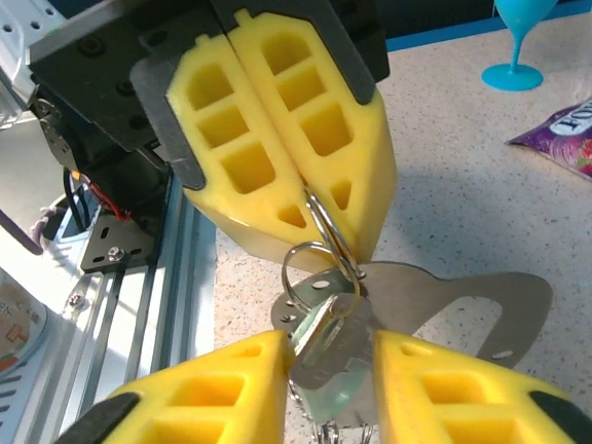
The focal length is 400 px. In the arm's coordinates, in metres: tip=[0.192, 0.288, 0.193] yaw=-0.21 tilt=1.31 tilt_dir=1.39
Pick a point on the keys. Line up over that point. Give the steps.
Keys: pixel (327, 336)
Where the gripper would land: (330, 350)
Error right in the picture ≈ 0.000 m
Error up in the picture ≈ 0.002 m
Picture right, in the arm's axes = (cos(yaw), sin(yaw)) = (cos(-0.21), sin(-0.21)) = (0.978, -0.208)
Picture up, in the arm's axes = (-sin(yaw), cos(yaw)) = (0.208, 0.978)
Move = error right × picture right + error up × picture up = 0.000 × (0.978, -0.208) + 0.002 × (0.208, 0.978) = (0.000, 0.002) m
Goal = tip + move = (0.192, 0.288) + (0.000, 0.002) = (0.192, 0.290) m
Distance to move = √(0.000² + 0.002²) = 0.002 m
Already lined up (within 0.02 m)? 0.002 < 0.02, so yes
